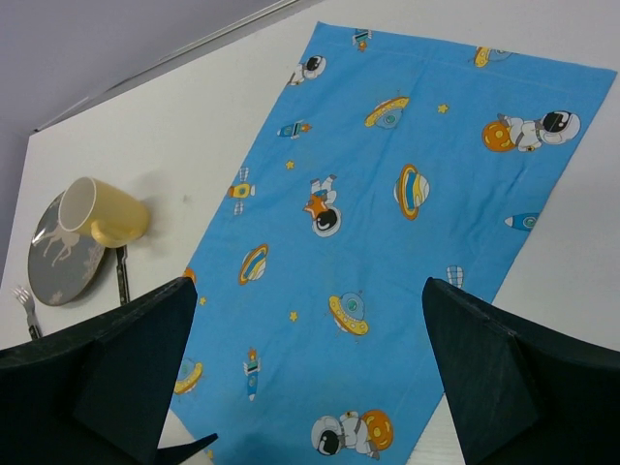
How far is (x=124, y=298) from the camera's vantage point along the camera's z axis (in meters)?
0.567

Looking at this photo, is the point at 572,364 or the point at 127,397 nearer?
the point at 572,364

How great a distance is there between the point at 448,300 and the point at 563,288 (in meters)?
0.275

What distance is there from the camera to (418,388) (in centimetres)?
35.9

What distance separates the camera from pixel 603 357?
0.069 m

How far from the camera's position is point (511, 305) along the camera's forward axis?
0.342 m

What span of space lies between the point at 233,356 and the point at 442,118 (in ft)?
1.196

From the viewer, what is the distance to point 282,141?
0.511 meters

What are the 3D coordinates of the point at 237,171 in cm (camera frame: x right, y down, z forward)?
(-9.6, -8.3, 53.4)

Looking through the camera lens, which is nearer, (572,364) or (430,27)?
(572,364)

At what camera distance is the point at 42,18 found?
23.82 inches

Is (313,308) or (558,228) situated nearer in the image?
(558,228)

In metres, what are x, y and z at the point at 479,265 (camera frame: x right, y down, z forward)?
(0.164, 0.033, 0.362)

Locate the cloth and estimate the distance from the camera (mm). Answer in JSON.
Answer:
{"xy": [387, 194], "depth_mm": 422}

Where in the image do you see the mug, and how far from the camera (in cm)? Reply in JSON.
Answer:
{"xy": [107, 215], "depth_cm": 51.5}

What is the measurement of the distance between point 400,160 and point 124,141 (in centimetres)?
50.4

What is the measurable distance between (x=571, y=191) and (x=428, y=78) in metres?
0.196

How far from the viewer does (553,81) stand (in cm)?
37.5

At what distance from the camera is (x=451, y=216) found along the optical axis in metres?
0.385
